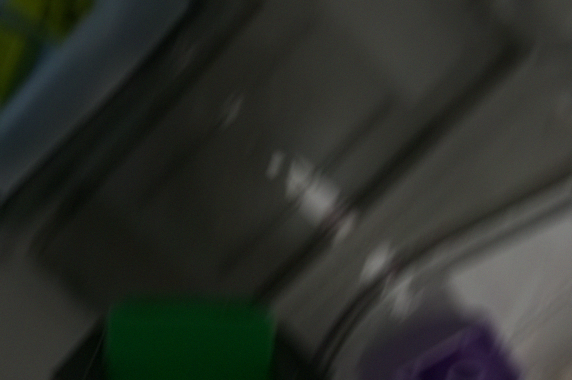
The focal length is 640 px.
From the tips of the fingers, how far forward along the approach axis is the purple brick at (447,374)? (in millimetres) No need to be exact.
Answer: 8 millimeters
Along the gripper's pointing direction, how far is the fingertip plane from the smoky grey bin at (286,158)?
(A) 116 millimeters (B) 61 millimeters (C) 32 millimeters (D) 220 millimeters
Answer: B
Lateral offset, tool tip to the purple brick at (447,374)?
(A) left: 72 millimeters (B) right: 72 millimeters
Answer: B
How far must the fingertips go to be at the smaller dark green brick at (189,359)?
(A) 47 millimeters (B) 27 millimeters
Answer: B
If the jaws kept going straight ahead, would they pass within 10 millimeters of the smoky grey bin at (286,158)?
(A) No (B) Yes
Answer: A
